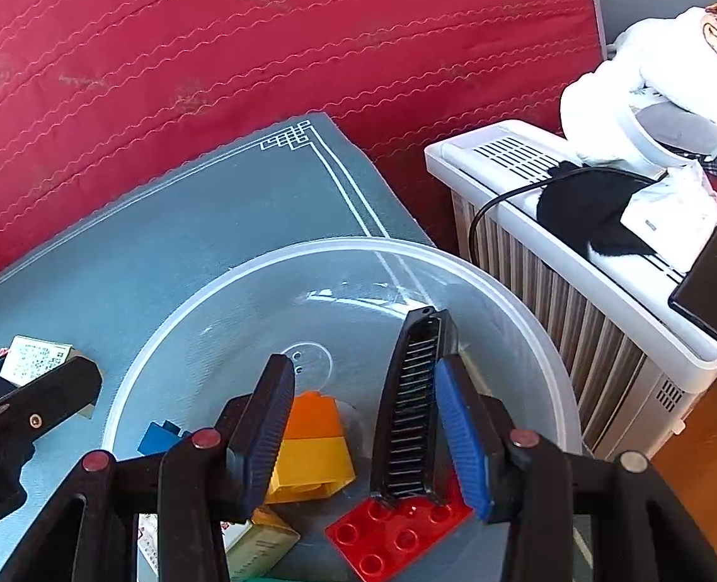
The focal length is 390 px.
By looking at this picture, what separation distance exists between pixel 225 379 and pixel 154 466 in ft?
0.485

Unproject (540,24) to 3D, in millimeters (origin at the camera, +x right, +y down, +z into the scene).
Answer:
(391, -565, 615)

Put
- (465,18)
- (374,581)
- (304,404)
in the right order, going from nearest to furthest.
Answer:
(374,581) < (304,404) < (465,18)

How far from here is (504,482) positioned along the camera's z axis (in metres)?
0.068

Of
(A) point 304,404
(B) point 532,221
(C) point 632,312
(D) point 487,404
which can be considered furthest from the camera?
(B) point 532,221

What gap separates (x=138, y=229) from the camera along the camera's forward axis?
41.2cm

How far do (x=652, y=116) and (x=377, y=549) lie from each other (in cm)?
93.4

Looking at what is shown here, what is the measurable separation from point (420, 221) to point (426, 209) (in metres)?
0.027

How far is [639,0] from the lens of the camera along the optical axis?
0.746 metres

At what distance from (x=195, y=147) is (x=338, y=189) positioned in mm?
366

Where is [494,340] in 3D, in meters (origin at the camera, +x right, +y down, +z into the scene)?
(0.064, 0.024, 0.173)

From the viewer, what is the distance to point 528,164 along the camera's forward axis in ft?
1.641

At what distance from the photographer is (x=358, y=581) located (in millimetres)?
129

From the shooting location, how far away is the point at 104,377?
0.251m

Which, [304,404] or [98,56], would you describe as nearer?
[304,404]

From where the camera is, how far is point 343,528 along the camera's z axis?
5.12 inches

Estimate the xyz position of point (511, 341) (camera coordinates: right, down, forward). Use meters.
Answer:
(0.068, 0.023, 0.163)

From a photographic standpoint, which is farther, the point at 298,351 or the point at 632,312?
the point at 632,312

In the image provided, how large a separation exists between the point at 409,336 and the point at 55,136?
666mm

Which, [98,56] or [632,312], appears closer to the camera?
[632,312]

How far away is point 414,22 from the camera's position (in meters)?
0.558

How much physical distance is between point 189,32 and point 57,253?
0.396 meters

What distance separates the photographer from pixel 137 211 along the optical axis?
45.0cm
